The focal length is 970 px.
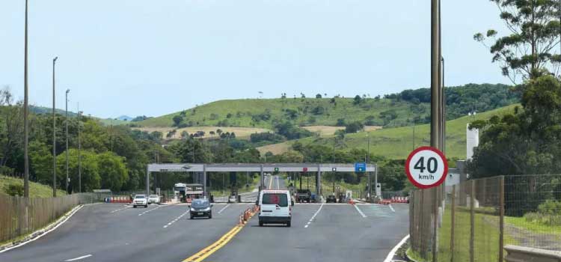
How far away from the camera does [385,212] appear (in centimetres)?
7812

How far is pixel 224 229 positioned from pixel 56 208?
1722cm

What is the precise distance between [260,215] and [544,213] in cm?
4127

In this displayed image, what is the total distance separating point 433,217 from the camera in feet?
83.4

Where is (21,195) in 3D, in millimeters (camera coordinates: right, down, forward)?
(-20392, 5032, 76188)

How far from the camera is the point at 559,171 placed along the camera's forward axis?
6319 centimetres

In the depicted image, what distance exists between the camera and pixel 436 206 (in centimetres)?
2416

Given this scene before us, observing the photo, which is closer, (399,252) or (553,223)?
(553,223)

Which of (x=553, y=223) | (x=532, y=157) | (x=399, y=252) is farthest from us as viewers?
(x=532, y=157)

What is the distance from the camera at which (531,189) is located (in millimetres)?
13852

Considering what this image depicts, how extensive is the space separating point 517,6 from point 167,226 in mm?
30242

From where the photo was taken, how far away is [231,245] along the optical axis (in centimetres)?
3522

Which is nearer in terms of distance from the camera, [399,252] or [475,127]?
[399,252]

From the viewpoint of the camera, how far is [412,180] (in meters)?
20.7

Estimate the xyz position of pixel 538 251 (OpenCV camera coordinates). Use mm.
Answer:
(3130, 1454, 11727)

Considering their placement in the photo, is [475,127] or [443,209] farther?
[475,127]

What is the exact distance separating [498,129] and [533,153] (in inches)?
143

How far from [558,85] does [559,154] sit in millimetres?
4575

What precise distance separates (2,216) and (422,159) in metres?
23.0

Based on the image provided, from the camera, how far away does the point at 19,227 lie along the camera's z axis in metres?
43.2

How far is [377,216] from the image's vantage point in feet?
233

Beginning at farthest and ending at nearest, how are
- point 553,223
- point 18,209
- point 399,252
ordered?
1. point 18,209
2. point 399,252
3. point 553,223

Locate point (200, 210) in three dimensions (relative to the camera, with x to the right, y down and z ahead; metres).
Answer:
(-5.51, 5.51, 66.94)
